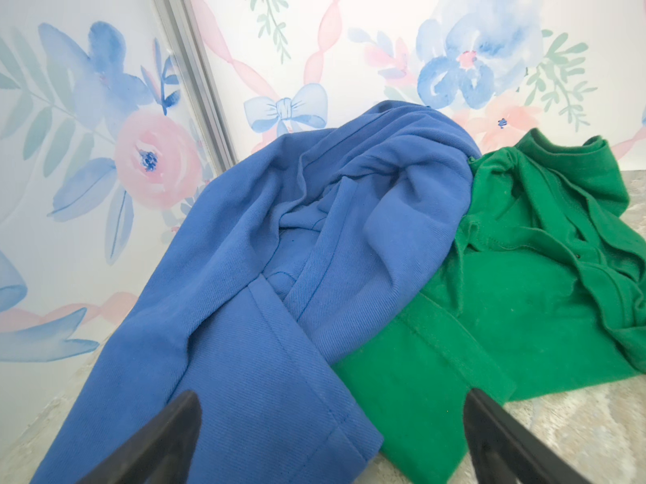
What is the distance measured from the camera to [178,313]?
207mm

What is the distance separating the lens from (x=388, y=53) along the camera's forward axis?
0.378m

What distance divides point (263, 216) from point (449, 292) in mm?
201

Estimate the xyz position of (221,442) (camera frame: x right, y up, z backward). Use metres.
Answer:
(-0.058, -0.107, -0.155)

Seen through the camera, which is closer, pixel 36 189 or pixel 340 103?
pixel 36 189

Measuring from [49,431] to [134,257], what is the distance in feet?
0.626

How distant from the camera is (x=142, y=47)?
361mm

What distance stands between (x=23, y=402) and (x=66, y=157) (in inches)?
8.40

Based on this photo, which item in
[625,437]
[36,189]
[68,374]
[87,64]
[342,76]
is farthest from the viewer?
[342,76]

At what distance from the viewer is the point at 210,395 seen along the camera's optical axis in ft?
0.563

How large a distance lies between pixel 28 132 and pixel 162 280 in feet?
0.538

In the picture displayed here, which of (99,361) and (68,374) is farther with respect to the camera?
(68,374)

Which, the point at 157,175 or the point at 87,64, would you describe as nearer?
the point at 87,64

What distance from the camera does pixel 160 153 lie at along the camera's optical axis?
1.278 ft

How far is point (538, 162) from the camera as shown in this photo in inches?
9.36

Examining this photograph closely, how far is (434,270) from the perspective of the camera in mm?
193

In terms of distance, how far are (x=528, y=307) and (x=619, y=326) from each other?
0.163ft

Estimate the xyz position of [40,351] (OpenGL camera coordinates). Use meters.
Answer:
(-0.259, -0.095, -0.258)

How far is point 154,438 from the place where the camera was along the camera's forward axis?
72mm

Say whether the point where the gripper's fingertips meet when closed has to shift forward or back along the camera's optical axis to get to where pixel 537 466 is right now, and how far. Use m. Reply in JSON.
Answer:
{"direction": "back", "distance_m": 0.034}

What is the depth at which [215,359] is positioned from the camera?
186 mm

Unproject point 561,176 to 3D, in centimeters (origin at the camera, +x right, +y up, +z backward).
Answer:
(21.4, 5.5, -23.6)

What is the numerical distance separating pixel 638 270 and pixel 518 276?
97mm

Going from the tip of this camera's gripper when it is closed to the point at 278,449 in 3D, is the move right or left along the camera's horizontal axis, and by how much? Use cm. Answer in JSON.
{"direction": "left", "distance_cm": 2.7}

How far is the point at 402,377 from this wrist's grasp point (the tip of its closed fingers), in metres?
0.093

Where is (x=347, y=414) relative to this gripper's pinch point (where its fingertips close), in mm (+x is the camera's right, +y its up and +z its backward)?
(11, -36, -54)

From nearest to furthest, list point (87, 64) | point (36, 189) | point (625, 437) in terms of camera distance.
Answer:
1. point (625, 437)
2. point (36, 189)
3. point (87, 64)
